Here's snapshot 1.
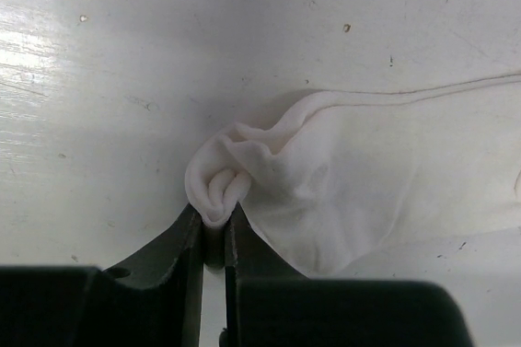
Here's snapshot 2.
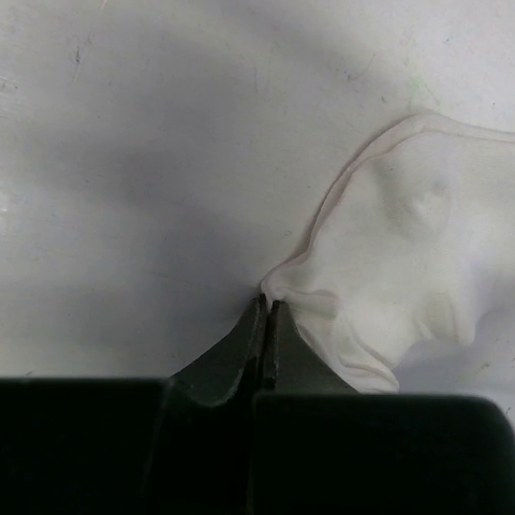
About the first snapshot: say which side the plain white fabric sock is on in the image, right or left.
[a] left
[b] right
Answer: b
